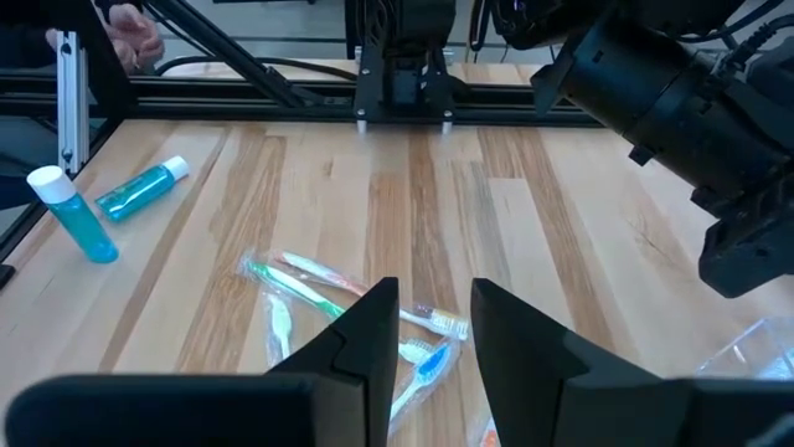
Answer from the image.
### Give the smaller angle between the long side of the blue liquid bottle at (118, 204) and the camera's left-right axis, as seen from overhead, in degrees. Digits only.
53

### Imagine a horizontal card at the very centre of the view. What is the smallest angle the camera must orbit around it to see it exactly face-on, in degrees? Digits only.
43

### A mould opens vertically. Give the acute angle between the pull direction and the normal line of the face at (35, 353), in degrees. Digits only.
0

